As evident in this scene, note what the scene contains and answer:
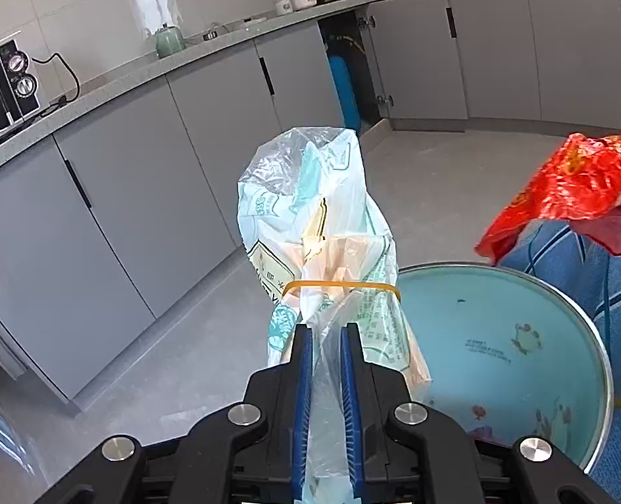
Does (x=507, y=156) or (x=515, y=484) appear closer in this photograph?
(x=515, y=484)

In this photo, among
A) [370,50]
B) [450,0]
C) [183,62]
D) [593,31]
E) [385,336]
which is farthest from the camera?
[370,50]

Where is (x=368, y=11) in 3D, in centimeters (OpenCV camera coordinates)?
(29.0, -122.6, 180.1)

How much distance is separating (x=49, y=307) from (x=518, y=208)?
3.770 feet

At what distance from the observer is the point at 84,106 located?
0.90m

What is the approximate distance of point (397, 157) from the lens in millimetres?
1909

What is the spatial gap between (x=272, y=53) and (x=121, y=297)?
1.01 m

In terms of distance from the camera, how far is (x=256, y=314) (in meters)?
1.26

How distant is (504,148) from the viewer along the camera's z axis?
1685 millimetres

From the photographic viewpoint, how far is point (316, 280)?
14.6 cm

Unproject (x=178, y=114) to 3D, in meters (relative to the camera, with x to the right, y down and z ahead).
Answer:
(-0.408, -0.418, 1.155)

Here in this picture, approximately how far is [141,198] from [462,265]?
1038 millimetres

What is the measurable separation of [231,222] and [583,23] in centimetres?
167.7

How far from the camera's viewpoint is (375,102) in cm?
215.0

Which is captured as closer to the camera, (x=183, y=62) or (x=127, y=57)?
(x=183, y=62)

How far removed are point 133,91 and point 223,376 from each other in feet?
2.77

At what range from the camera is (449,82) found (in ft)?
5.96

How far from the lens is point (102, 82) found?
4.571ft

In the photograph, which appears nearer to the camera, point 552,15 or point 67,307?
point 67,307

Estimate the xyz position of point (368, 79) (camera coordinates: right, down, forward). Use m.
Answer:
(0.312, -0.943, 2.075)

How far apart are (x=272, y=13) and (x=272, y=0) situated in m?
0.32

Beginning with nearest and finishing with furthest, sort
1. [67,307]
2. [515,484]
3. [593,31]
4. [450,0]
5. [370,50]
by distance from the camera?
[515,484]
[67,307]
[593,31]
[450,0]
[370,50]

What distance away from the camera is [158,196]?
1.16 metres
